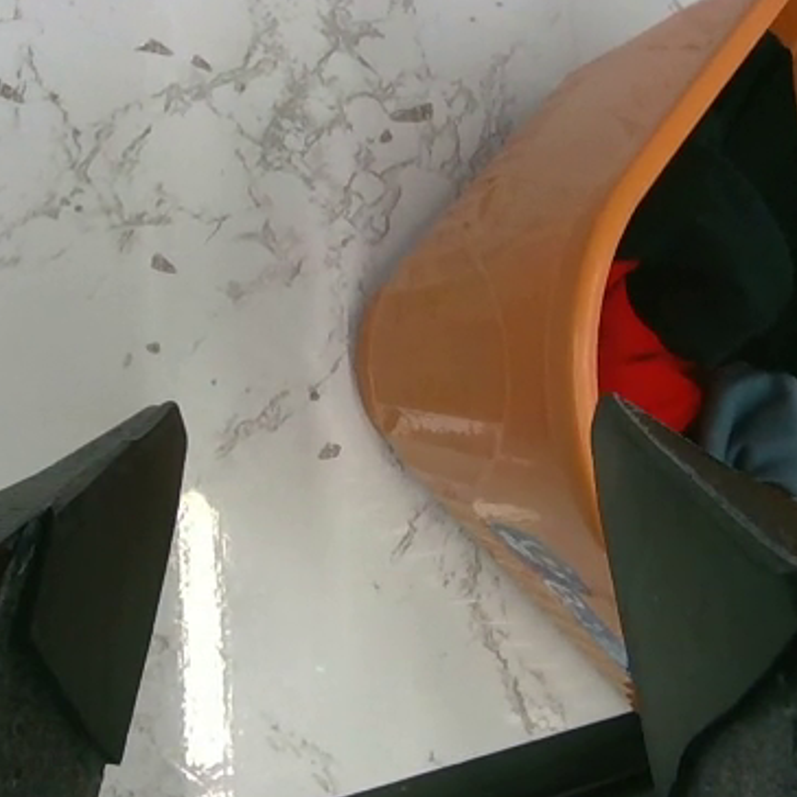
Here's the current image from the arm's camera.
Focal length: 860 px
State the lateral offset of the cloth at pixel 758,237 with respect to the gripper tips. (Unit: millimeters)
right 133 mm
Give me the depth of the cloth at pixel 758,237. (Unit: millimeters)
307 mm
